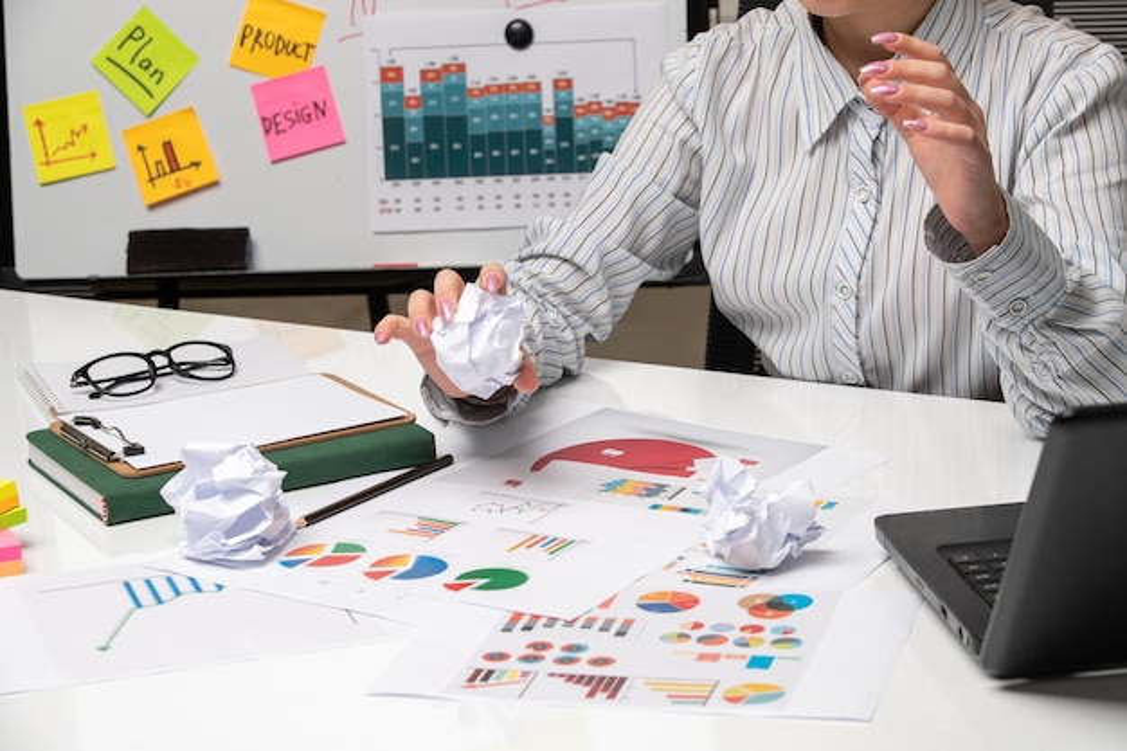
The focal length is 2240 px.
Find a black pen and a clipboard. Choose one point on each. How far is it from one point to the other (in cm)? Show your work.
Black pen: pixel (373, 492), depth ~ 137.1 cm
Clipboard: pixel (263, 445), depth ~ 141.2 cm
Offset in the image plane ~ 7.8 cm
Depth offset = 141.2 - 137.1 = 4.1 cm
Total distance = sqrt(offset in the image plane**2 + depth offset**2) = sqrt(7.8**2 + 4.1**2) = 8.8 cm
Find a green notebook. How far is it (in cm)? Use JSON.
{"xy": [294, 461], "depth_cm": 139.2}
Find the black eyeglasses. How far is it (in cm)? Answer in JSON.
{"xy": [150, 368], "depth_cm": 157.6}
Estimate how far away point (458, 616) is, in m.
1.195
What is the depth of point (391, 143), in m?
2.250
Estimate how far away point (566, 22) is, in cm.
222.9
